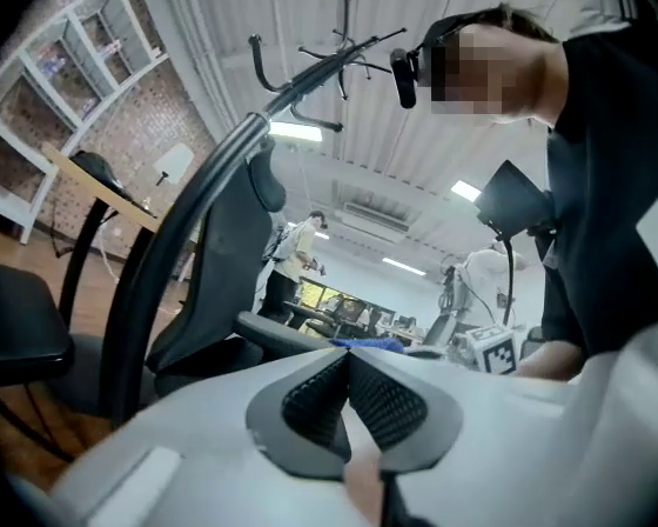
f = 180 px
[request] What's the depth of the surface at column 346, row 157 in this frame? Answer in a sentence.
[reply] Looking through the camera, the surface at column 346, row 157 is about 251 centimeters away.
[request] Along the viewing direction, how far away is the surface at column 367, row 207? Answer in a sentence.
[reply] The surface at column 367, row 207 appears at a camera distance of 343 centimeters.
[request] For the log: distance between the surface at column 252, row 242 and the surface at column 377, row 92? Answer in a sentence.
[reply] The estimated distance from the surface at column 377, row 92 to the surface at column 252, row 242 is 209 centimeters.
[request] Camera-to-surface at column 468, row 192 range? Answer in a sentence.
[reply] The surface at column 468, row 192 lies at roughly 152 centimeters from the camera.
[request] Compare the depth of the surface at column 252, row 242 and the surface at column 376, row 134; which is closer to the camera? Answer in a sentence.
[reply] When the surface at column 252, row 242 and the surface at column 376, row 134 are compared by distance to the camera, the closer is the surface at column 252, row 242.
[request] checking depth order, the surface at column 377, row 92 or the surface at column 179, row 242 nearer the camera? Answer in a sentence.
[reply] In the comparison between the surface at column 377, row 92 and the surface at column 179, row 242, the closer to the camera is the surface at column 179, row 242.
[request] how far away is the surface at column 468, row 192 from the surface at column 367, row 207
Answer in a sentence.
[reply] The surface at column 367, row 207 and the surface at column 468, row 192 sit about 208 centimeters from each other.
